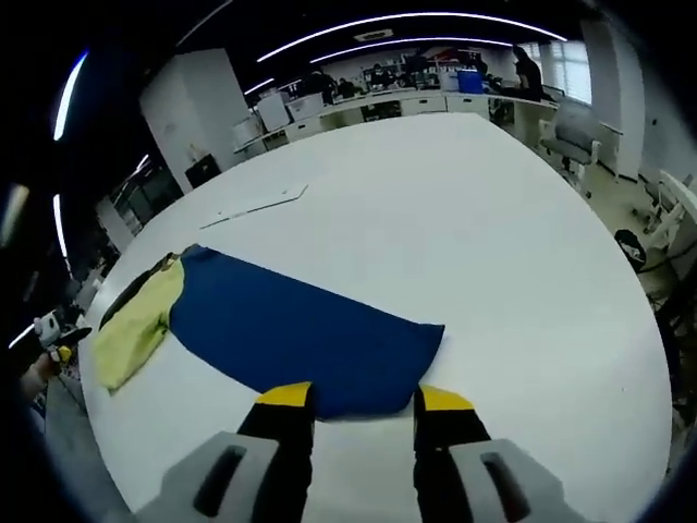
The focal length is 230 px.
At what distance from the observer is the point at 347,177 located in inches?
14.33

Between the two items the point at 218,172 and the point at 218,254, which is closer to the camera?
the point at 218,254

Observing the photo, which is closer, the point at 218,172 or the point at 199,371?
the point at 199,371

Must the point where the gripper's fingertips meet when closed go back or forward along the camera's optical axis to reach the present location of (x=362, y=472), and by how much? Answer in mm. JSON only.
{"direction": "back", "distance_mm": 35}

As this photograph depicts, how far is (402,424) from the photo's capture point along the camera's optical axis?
0.107 meters

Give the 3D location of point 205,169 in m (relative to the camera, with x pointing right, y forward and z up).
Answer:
(-1.733, 1.945, 1.229)

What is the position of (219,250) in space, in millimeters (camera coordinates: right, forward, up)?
(-232, 329, 48)

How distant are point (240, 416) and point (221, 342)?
0.082 metres

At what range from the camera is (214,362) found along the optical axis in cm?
17.6

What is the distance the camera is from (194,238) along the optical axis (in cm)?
41.4

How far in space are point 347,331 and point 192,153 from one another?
10.248ft

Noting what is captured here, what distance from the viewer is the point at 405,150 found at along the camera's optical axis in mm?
396

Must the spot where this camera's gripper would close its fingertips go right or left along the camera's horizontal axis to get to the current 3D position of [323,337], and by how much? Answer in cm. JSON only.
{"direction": "left", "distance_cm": 3.8}

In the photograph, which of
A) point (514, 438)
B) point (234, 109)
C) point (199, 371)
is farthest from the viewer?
point (234, 109)

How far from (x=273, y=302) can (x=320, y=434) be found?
131 millimetres

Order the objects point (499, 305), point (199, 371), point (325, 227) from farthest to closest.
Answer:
1. point (325, 227)
2. point (199, 371)
3. point (499, 305)

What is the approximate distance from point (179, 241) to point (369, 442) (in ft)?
1.995

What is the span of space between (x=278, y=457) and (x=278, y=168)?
636mm

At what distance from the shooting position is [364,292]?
19.1 cm

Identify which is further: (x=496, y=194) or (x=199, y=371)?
(x=496, y=194)

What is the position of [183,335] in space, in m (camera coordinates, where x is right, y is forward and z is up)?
(-0.210, 0.210, -0.067)

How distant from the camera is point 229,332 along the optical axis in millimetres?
195

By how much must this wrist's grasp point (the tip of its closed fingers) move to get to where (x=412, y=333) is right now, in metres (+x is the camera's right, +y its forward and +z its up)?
(0.024, 0.022, 0.018)

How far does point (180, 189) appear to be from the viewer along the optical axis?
242.2 cm

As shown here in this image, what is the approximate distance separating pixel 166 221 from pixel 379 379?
1086 mm

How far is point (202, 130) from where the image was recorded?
5.748 feet

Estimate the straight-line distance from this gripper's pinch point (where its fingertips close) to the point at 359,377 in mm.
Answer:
17
